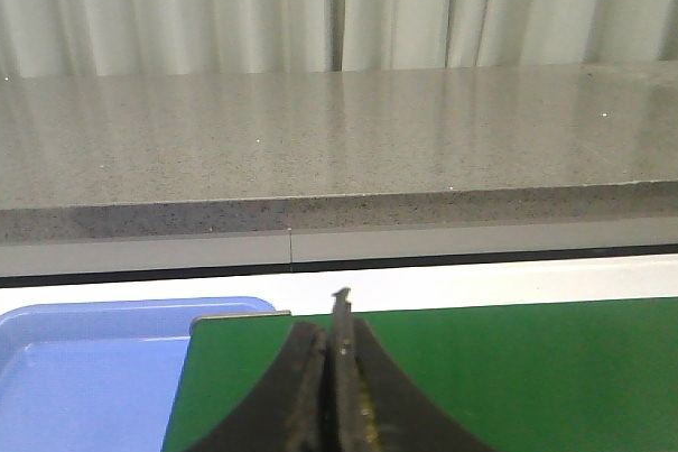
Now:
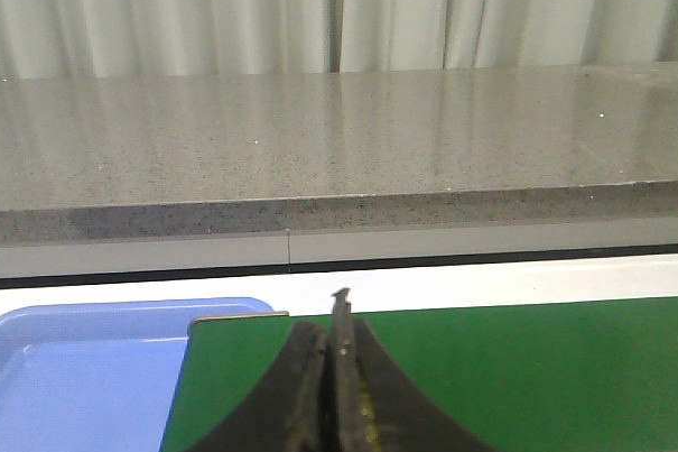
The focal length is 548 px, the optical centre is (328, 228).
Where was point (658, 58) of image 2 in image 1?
[661, 57]
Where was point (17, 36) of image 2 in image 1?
[19, 35]
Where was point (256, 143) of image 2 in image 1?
[257, 141]
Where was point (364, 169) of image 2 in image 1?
[366, 168]
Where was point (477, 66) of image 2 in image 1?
[480, 65]
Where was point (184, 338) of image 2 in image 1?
[186, 337]
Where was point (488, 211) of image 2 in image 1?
[490, 210]
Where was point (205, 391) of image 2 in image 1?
[207, 391]
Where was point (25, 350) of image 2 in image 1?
[26, 349]
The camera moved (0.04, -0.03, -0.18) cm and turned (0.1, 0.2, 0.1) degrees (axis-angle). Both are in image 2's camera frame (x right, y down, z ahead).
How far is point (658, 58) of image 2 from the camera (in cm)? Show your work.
In image 1: (661, 57)
Lens distortion: small
Without the rotation = (661, 57) rotated by (-0.1, -0.2, -0.1) degrees = (658, 58)
Disparity in x = 658 - 658 = 0 px, too small to triangulate
Depth ~ 117.2 cm
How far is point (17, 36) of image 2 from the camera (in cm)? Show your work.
In image 1: (19, 35)
Lens distortion: small
Without the rotation = (19, 35) rotated by (-0.1, -0.2, -0.1) degrees = (16, 36)
Disparity in x = 16 - 17 = -1 px, too small to triangulate
Depth ~ 105.2 cm
